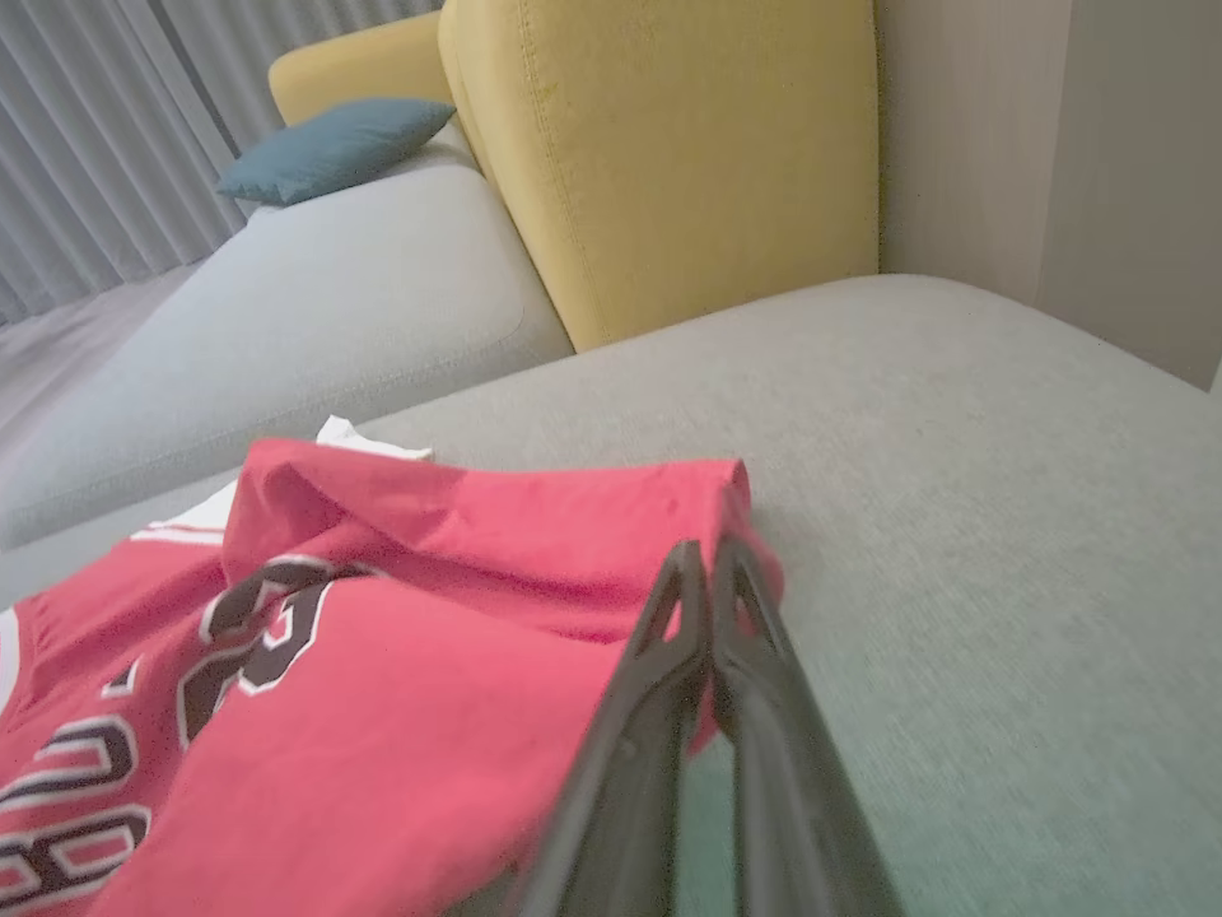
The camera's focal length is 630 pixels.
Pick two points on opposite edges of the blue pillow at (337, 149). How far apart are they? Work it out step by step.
True span ≈ 57.5 cm
Edges: (230, 196), (444, 103)
Span in the image = √((444 - 230)² + (196 - 103)²) = 233 px
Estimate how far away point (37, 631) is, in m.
0.272
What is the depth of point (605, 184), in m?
0.491
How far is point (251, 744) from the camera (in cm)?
18.0
